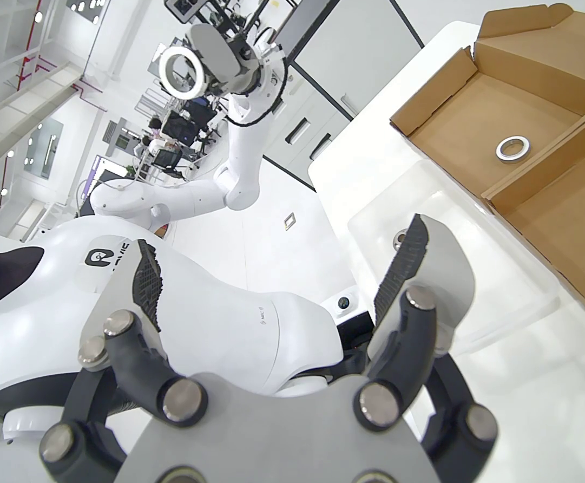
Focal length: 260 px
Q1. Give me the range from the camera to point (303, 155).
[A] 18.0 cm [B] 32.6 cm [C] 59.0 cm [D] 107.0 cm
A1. D

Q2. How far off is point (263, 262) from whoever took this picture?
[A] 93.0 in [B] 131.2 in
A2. A

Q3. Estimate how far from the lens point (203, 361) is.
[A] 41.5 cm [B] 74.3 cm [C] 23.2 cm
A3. A

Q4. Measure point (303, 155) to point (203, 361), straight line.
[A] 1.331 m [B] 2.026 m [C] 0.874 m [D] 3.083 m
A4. C

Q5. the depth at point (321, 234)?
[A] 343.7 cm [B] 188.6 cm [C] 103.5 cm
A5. B

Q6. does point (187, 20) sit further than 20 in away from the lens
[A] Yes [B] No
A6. B

